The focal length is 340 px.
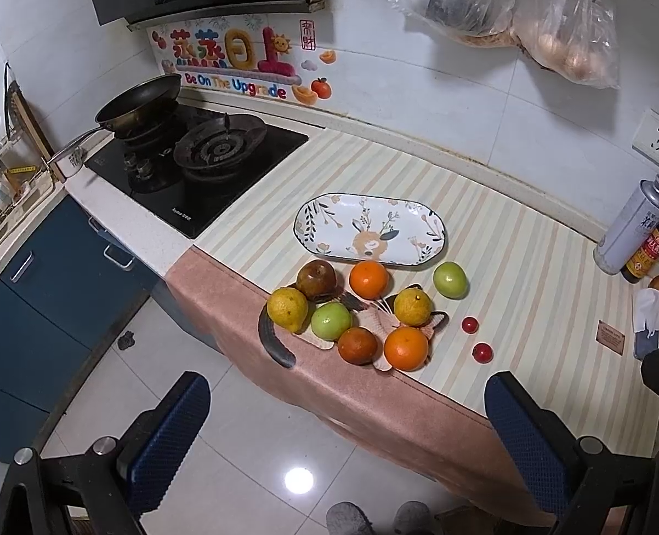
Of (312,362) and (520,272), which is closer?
(312,362)

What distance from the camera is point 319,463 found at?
1061 mm

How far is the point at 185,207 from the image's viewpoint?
0.707m

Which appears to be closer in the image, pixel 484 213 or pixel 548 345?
pixel 548 345

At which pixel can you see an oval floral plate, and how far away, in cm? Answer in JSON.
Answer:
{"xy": [369, 231], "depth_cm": 62.3}

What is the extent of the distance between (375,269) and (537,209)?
42.9 centimetres

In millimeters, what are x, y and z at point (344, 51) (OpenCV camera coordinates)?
(27, -489, 648)

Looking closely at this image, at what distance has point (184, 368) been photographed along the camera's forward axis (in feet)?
4.248

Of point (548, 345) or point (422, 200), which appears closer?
point (548, 345)

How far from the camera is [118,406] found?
1196 millimetres

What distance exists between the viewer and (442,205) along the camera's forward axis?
661mm

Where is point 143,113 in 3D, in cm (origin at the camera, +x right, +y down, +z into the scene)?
(-55.3, -45.5, 80.7)

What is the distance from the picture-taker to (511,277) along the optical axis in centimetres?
55.3

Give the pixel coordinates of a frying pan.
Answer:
(141, 104)

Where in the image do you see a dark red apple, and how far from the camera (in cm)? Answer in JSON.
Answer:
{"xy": [316, 279], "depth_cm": 51.5}

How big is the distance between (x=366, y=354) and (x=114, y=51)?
4.292ft

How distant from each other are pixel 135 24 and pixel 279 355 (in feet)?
3.848

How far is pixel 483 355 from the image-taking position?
18.00 inches

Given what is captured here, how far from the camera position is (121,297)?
1.332 m

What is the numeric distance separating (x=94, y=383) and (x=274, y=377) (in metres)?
1.290
